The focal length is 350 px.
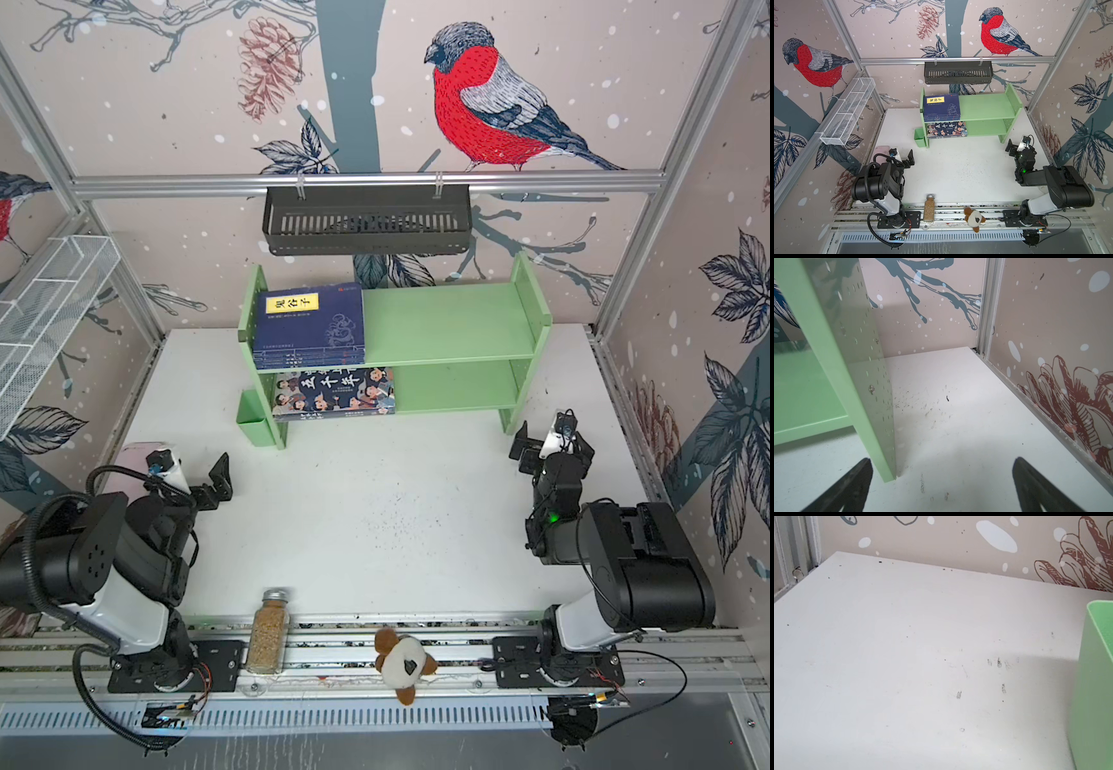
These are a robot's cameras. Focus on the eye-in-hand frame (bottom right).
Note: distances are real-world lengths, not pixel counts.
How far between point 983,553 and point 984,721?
0.312m

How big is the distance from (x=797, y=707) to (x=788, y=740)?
31 millimetres

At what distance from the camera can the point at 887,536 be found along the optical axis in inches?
20.89

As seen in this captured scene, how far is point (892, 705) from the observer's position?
0.278 meters

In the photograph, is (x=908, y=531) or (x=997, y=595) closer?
(x=997, y=595)

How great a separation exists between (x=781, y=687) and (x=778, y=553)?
0.289 meters

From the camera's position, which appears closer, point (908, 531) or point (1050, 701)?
point (1050, 701)

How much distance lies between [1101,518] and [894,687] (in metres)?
0.373

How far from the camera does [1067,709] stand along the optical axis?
10.93 inches

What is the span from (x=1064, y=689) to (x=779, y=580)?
41.7 cm

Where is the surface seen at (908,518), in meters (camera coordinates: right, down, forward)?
(-0.042, -0.160, 0.514)

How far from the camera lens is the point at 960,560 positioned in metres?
0.529

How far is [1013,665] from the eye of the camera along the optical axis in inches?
12.89

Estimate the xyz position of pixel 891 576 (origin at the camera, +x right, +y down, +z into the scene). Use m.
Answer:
(-0.063, -0.079, 0.479)

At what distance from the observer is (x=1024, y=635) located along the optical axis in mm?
375

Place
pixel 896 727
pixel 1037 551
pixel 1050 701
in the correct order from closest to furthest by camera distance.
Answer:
pixel 896 727, pixel 1050 701, pixel 1037 551

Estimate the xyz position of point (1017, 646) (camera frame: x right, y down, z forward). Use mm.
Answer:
(79, 4, 356)

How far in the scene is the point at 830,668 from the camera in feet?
1.031

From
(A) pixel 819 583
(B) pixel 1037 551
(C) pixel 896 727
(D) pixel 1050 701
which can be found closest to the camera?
(C) pixel 896 727

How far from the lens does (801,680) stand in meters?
0.301

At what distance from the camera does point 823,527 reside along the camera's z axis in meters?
0.540

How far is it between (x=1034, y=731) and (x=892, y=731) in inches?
4.14

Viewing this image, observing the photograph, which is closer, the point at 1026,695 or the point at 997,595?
the point at 1026,695
